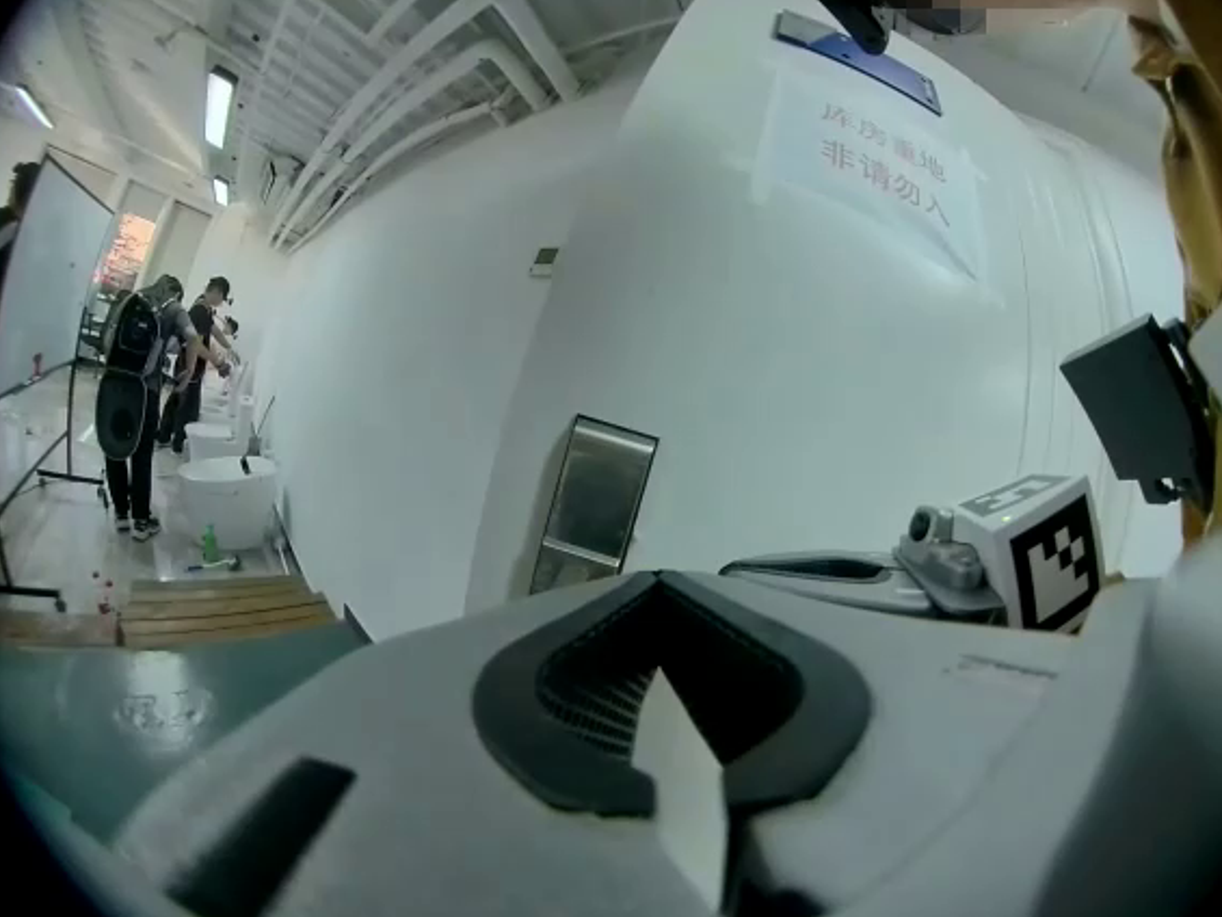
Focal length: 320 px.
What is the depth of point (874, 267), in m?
0.269
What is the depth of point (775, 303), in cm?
26.9
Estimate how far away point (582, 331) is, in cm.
27.0
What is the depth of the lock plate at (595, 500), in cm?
26.5
